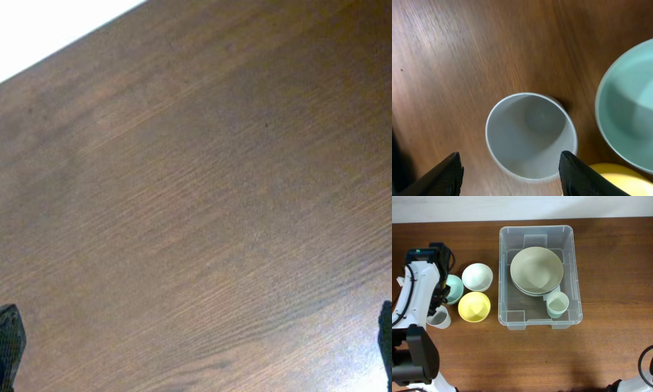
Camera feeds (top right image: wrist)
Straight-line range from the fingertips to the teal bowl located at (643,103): 6.8 inches.
